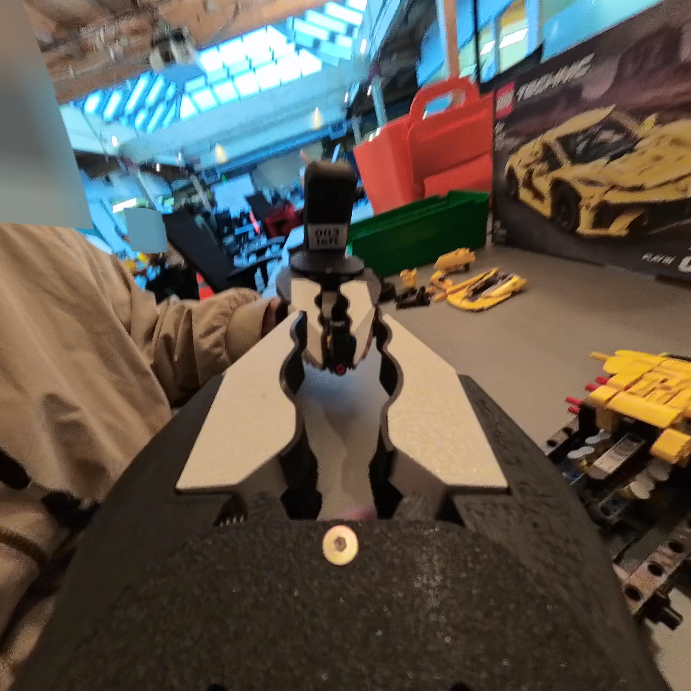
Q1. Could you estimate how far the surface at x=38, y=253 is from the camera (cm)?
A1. 30 centimetres

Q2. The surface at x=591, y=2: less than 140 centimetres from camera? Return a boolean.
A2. false

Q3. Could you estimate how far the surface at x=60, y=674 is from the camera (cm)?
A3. 4 centimetres

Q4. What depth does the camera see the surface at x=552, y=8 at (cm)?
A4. 383 centimetres

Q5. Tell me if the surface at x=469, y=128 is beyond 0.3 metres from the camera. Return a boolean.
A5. true

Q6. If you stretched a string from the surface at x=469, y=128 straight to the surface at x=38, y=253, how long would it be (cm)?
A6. 84 centimetres

